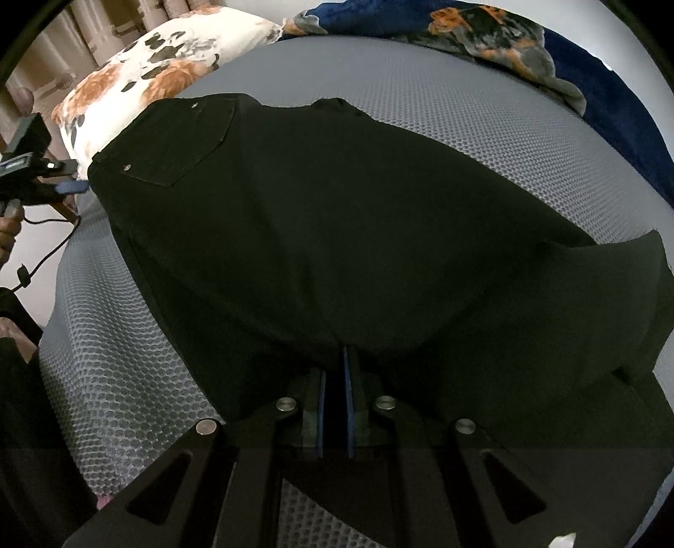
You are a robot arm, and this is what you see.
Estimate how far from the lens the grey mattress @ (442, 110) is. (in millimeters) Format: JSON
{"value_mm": 195}

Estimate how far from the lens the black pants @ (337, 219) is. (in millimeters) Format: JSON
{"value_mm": 133}

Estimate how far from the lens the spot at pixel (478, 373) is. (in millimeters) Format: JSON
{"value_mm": 93}

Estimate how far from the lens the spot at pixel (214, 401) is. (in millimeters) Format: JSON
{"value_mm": 110}

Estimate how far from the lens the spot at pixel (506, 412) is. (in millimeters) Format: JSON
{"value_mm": 82}

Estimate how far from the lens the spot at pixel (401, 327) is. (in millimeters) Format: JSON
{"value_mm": 109}

